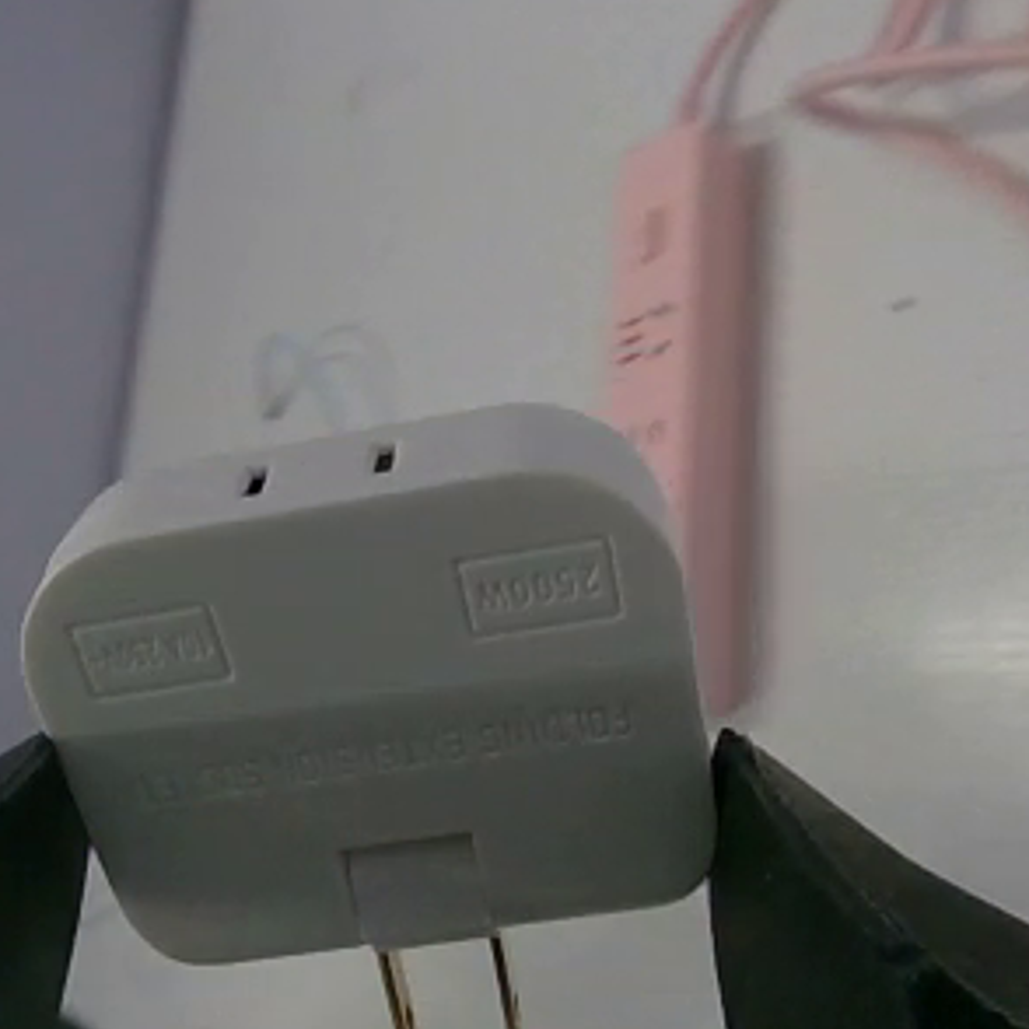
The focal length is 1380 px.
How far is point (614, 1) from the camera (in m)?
0.552
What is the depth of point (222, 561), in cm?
12.2
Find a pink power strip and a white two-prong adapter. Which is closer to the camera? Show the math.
Pink power strip: at (684, 397), depth ≈ 44.7 cm
White two-prong adapter: at (365, 684), depth ≈ 12.7 cm
Compare the depths: 12.7 < 44.7
Closer to the camera: white two-prong adapter
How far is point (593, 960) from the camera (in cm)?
48.2
